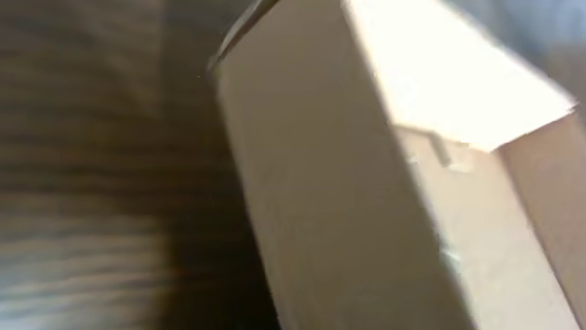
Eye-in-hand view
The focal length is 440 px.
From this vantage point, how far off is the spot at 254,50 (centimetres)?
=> 9.2 centimetres.
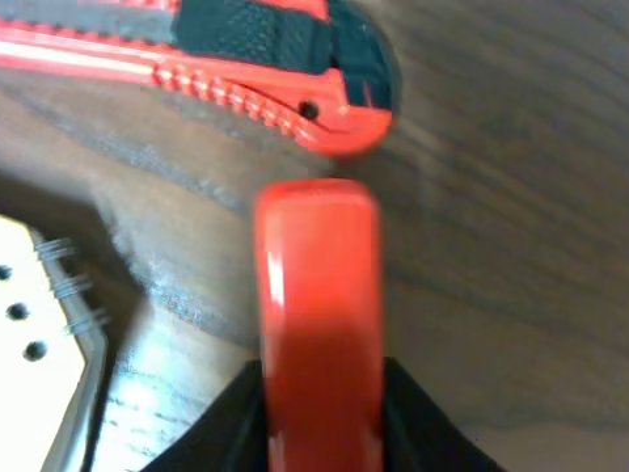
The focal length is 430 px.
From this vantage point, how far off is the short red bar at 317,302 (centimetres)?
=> 7.6 centimetres.
